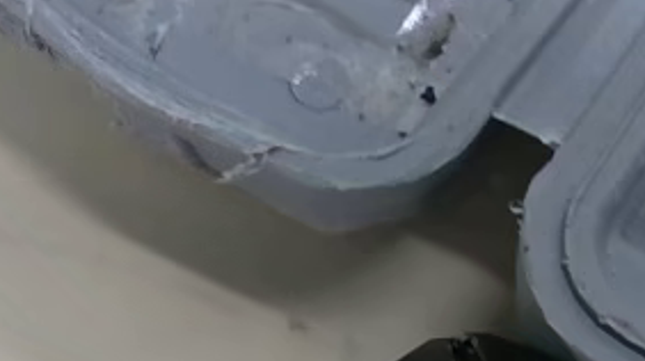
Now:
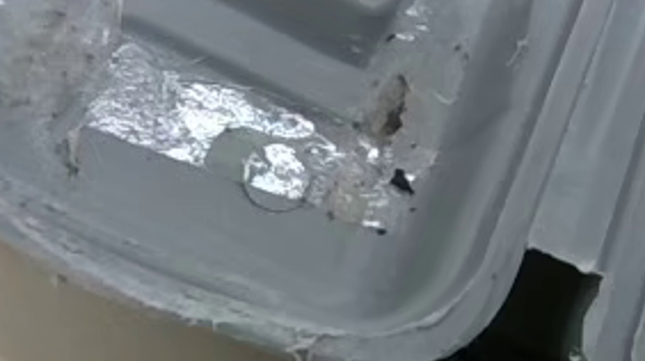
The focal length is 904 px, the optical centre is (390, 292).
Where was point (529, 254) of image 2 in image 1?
moved
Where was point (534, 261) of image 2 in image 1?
moved
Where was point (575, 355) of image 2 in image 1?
moved
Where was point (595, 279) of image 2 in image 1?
moved
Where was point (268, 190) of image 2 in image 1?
moved
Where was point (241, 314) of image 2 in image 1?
moved
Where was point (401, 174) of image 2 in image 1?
moved
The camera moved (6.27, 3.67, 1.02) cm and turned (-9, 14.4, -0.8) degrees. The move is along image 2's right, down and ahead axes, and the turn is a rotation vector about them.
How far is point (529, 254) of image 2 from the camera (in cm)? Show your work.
Same point in image 1: it moved, so can't triangulate
Depth ≈ 8.8 cm
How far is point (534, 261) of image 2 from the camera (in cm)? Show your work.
Same point in image 1: it moved, so can't triangulate
Depth ≈ 8.8 cm
